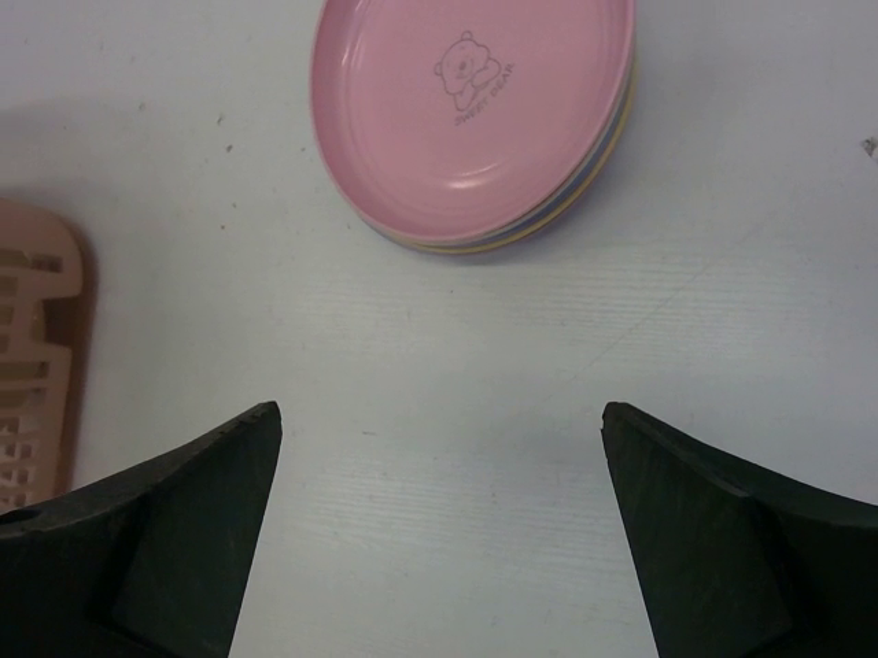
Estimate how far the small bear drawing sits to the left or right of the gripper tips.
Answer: 1.7 centimetres to the right to line up with the small bear drawing.
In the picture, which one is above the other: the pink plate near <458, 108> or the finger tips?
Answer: The pink plate near <458, 108> appears above the finger tips in the picture.
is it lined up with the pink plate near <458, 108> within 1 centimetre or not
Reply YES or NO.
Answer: NO.
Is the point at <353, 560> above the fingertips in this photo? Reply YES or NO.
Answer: NO.
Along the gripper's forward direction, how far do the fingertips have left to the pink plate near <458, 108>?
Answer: It's 21.8 centimetres.
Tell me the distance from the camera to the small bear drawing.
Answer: Somewhere near 30.3 centimetres.
